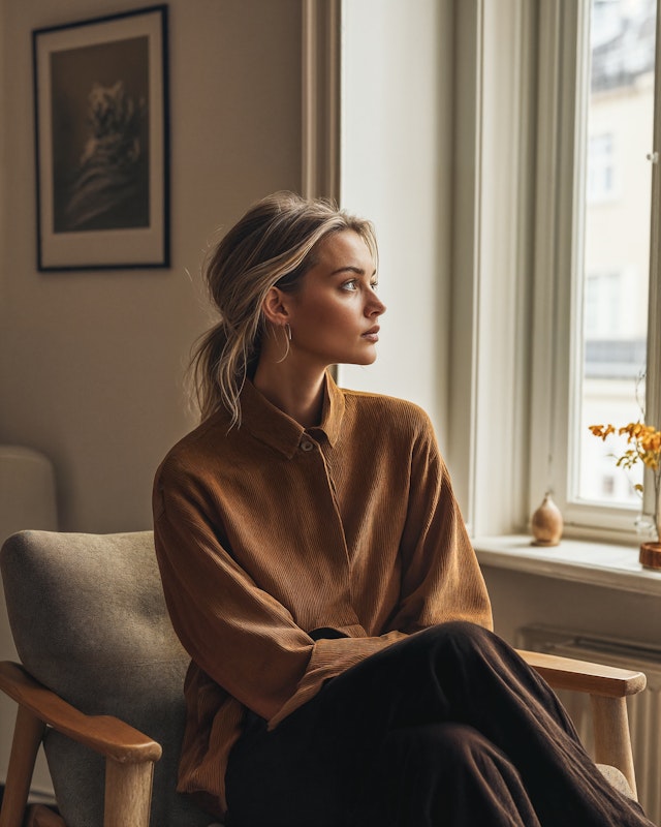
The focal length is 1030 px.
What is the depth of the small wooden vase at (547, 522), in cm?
228.7
